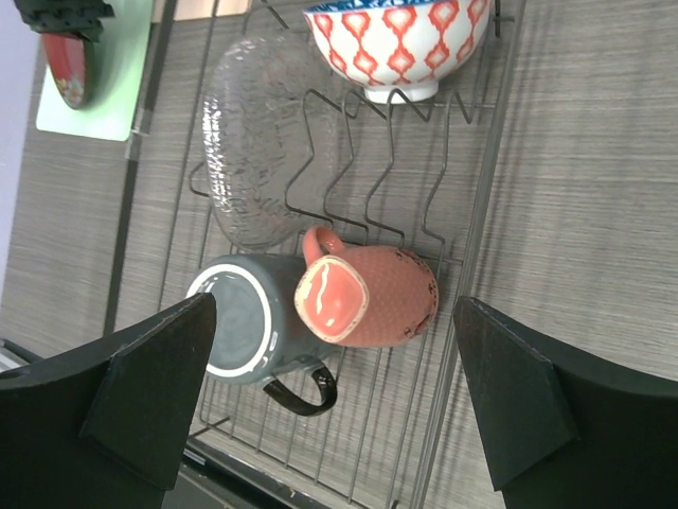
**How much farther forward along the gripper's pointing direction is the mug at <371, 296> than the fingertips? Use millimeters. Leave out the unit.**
39

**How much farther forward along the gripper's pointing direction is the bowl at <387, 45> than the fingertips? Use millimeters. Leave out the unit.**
144

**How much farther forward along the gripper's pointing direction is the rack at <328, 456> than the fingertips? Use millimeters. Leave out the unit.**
9

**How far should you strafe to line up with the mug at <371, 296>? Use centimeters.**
1.8 right

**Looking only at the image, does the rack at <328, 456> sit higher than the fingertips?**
no

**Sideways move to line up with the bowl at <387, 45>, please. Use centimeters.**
2.7 right

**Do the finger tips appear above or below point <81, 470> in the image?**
above

